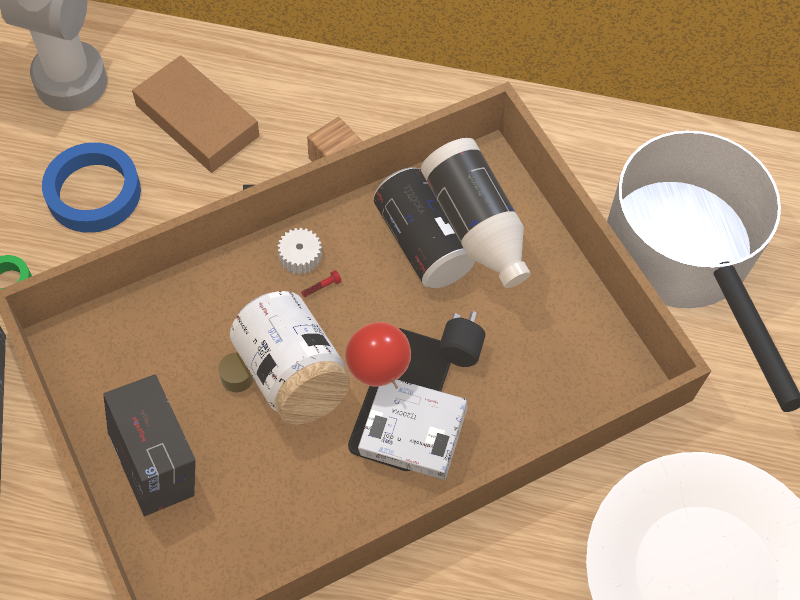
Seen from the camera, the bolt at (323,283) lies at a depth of 1.3 meters.
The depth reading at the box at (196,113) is 1.3 meters.
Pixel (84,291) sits 1.2 meters from the camera.
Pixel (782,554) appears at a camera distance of 1.2 meters.
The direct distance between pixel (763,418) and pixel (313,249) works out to 0.5 meters.
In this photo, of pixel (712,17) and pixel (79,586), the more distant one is pixel (712,17).
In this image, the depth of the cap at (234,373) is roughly 1.2 meters.
